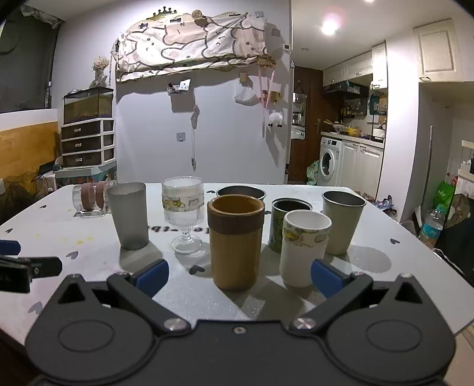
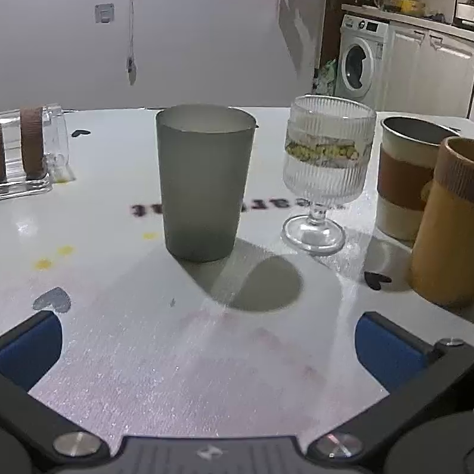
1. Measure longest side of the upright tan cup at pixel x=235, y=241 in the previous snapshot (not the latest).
13.5 centimeters
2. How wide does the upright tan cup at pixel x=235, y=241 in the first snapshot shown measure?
6.6 centimeters
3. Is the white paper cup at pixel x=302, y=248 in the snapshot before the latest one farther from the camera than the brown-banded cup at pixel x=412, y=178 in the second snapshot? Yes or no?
No
